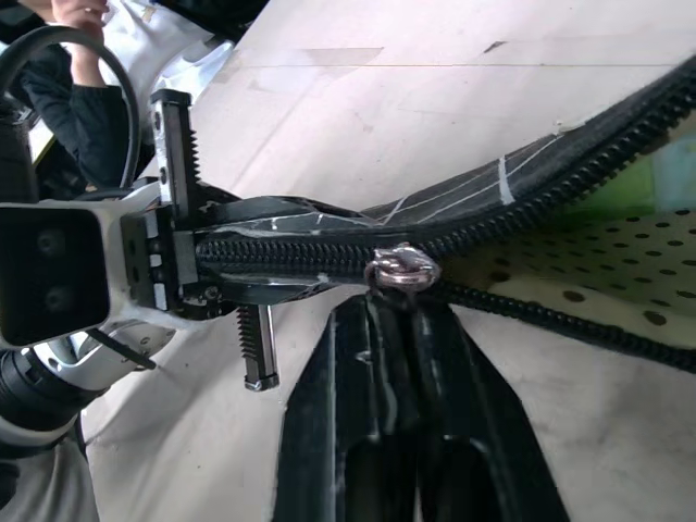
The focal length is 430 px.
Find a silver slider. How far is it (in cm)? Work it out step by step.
Location: (401, 266)
Opposite edges: (370, 262), (439, 274)
Size in pixels = √((439 − 370)² + (274 − 262)²) = 70 px
Real size ≈ 1.3 cm
Depth = focal length × real size / size in pixels = 430 × 1.3 / 70 = 8.0 cm
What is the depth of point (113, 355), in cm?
25.1
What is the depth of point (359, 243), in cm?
8.5
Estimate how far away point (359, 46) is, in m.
0.376
